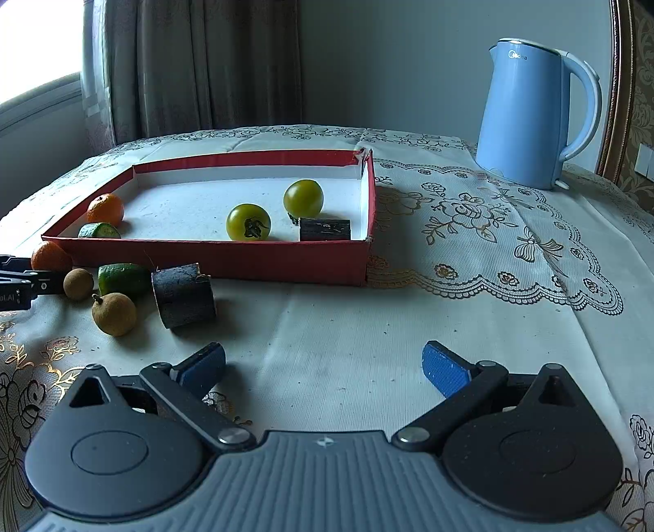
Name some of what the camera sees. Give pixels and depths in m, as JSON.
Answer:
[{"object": "white embroidered cloth", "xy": [491, 254], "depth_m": 0.233}, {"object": "blue kettle", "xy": [536, 111], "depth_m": 0.320}]

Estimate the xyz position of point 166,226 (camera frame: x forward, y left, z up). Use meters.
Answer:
(0.266, 0.154, 0.045)

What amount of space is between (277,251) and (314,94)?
1.268m

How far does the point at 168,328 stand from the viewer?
0.531 feet

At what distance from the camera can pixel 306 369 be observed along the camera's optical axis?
15.0 cm

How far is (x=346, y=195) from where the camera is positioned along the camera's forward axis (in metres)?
0.306

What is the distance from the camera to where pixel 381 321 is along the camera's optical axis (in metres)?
0.177

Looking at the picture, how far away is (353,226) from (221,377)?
0.171 meters

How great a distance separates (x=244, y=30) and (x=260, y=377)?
4.274 feet

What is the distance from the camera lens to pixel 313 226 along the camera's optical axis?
192mm

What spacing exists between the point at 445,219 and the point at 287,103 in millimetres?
1228

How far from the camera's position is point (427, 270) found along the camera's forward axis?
0.217 m

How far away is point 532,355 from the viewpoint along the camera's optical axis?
14.8 centimetres

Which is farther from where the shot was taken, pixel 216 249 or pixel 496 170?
pixel 496 170

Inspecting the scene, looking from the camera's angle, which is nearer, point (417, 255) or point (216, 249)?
point (216, 249)

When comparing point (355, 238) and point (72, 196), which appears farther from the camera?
point (72, 196)

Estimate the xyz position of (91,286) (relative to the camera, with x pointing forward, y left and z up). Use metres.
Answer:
(0.189, 0.184, -0.011)

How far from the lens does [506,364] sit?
0.477 feet
